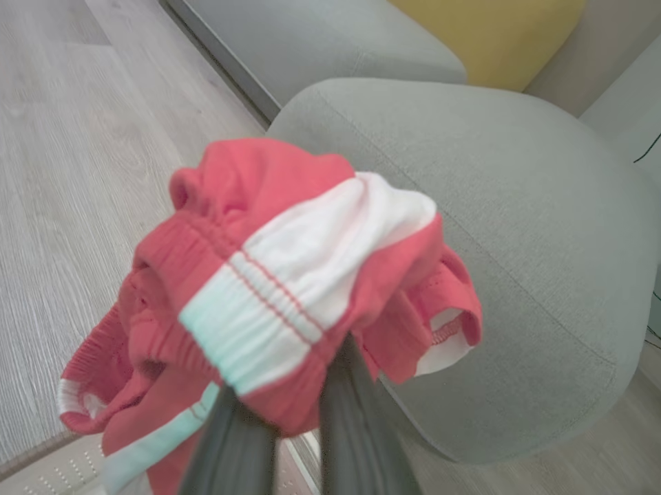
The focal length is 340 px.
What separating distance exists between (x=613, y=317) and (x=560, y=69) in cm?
111.0

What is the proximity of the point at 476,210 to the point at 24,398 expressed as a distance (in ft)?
1.872

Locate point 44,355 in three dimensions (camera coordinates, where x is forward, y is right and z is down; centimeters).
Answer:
(40.7, -37.0, 14.1)

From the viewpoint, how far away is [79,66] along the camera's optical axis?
0.803m

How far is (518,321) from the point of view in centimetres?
34.6

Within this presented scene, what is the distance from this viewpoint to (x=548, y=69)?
3.744ft

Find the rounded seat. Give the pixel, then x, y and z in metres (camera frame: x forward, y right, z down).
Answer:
[523,227], at (0.383, 0.211, -0.022)

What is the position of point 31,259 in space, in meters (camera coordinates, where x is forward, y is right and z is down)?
(0.470, -0.451, 0.019)

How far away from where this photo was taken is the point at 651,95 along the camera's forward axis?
1.126 meters

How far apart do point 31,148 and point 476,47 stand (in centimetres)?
120.3

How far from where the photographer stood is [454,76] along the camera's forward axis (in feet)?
3.192

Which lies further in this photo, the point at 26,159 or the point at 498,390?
the point at 26,159

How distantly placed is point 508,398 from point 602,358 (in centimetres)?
9.7

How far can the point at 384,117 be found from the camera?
444 millimetres

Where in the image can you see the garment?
(288,275)

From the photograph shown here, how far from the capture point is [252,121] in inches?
38.12

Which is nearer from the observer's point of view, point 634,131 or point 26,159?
point 26,159

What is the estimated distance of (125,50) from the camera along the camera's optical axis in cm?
93.5

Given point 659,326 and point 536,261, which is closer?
point 536,261
